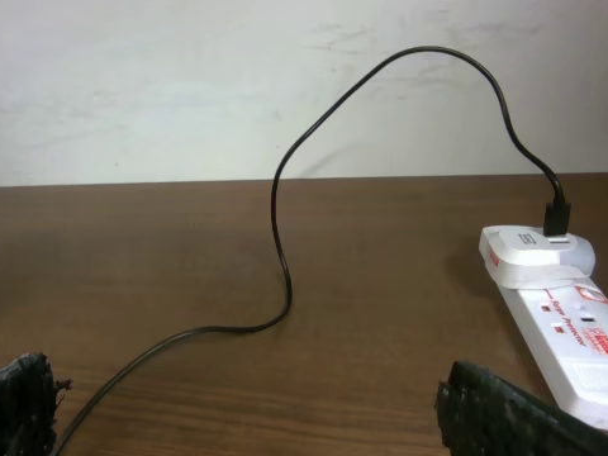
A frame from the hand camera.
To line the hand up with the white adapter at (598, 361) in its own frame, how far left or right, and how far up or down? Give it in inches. You'd move 8.6 inches to the right and 4.5 inches down.
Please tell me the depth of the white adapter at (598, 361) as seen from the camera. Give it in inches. It's about 10.2 inches away.
